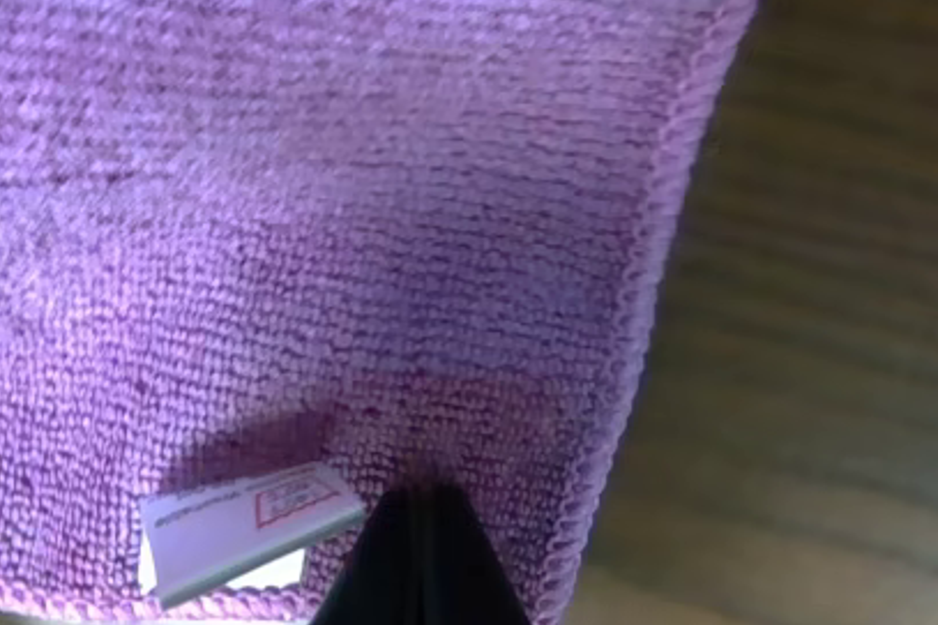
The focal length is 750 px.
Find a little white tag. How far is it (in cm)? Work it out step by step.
Position in the image: (220, 531)
Edges: (141, 557), (362, 510)
Size in pixels = √((362 − 141)² + (557 − 510)²) = 226 px
Real size ≈ 2.7 cm
Distance = focal length × real size / size in pixels = 750 × 2.7 / 226 = 9.0 cm
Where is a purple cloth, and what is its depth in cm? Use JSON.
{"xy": [192, 151], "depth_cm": 8.6}
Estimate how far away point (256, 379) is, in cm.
9.2
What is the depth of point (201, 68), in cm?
8.3
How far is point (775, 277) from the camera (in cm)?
8.9
